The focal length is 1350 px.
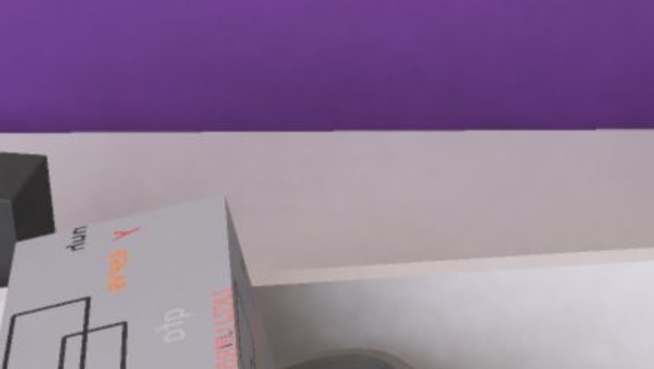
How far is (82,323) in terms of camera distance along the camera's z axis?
38.5cm

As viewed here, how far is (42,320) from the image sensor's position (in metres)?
0.390

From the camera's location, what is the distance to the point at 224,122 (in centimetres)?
83.1

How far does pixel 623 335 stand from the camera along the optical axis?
0.504m

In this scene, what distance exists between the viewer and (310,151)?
2.406ft

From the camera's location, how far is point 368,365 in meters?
0.467

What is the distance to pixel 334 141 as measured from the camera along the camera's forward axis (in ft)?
2.442
